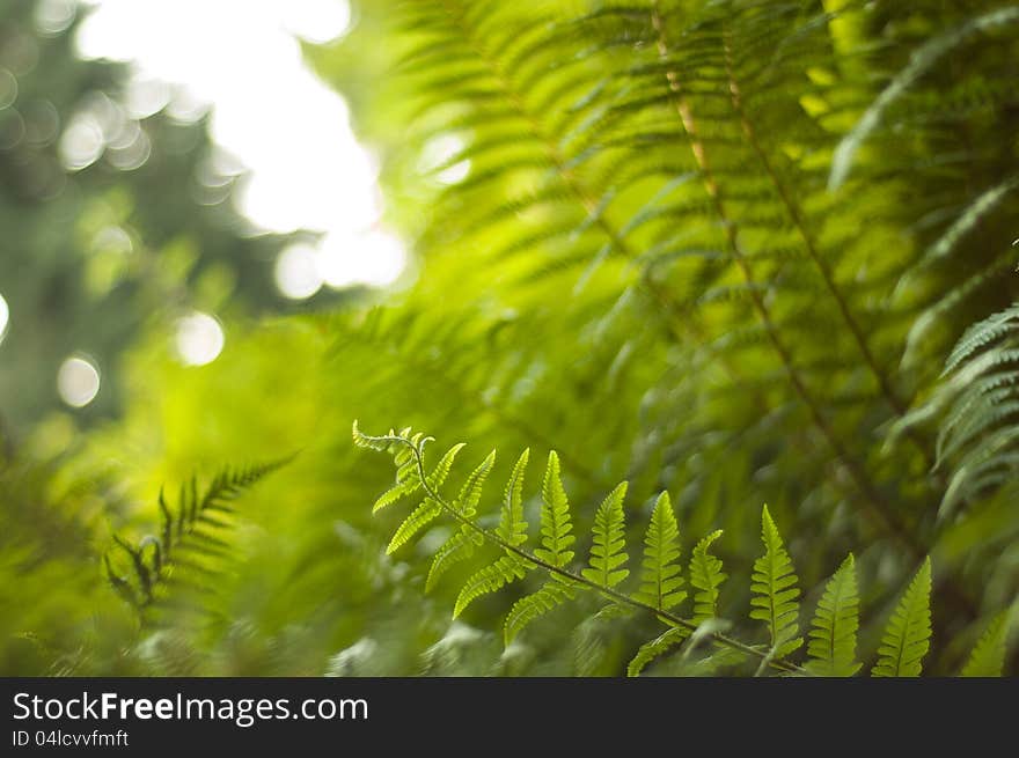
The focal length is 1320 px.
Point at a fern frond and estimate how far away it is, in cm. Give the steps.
Location: (184, 537)
Edge pixels: (122, 597), (291, 456)
Apparent span = √((291 - 122)² + (597 - 456)²) = 220 px
Physical span ≈ 12.2 cm
Depth = focal length · physical span / apparent span = 1320 · 12.2 / 220 = 73.2 cm
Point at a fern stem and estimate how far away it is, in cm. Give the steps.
Location: (577, 578)
Edge pixels: (379, 439), (806, 675)
Apparent span = √((806 - 379)² + (675 - 439)²) = 488 px
Physical span ≈ 20.9 cm
Depth = focal length · physical span / apparent span = 1320 · 20.9 / 488 = 56.5 cm
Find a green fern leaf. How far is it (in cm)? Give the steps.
Location: (776, 590)
Edge pixels: (764, 506), (784, 655)
Apparent span = √((784 - 764)² + (655 - 506)²) = 150 px
Physical span ≈ 6.3 cm
Depth = focal length · physical span / apparent span = 1320 · 6.3 / 150 = 55.4 cm
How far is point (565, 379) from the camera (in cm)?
89.6
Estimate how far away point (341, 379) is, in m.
0.903
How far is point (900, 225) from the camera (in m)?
0.798
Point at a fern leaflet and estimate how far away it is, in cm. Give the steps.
Location: (908, 630)
Edge pixels: (893, 676), (930, 559)
Apparent span = √((930 - 893)² + (676 - 559)²) = 123 px
Physical span ≈ 5.1 cm
Depth = focal length · physical span / apparent span = 1320 · 5.1 / 123 = 54.7 cm
